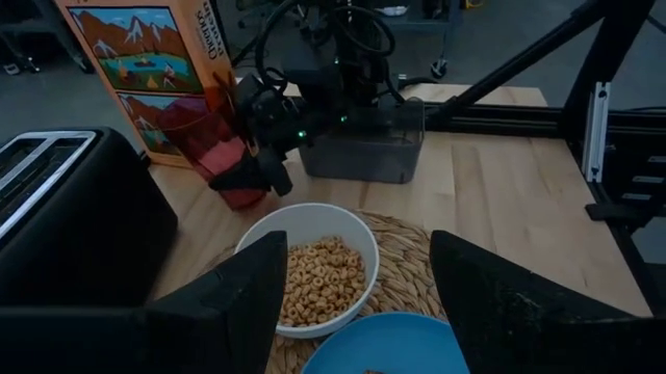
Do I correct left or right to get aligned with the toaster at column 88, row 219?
Confirmed: left.
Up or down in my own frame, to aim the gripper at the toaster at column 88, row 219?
In the end effector's frame, pointing straight at the toaster at column 88, row 219 requires the gripper to move down.
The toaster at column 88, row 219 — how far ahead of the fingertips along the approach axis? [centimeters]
Approximately 19.4 centimeters.
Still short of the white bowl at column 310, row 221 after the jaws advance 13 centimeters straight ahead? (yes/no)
Yes
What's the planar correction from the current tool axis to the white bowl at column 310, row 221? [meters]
It's 0.041 meters to the left and 0.120 meters down.
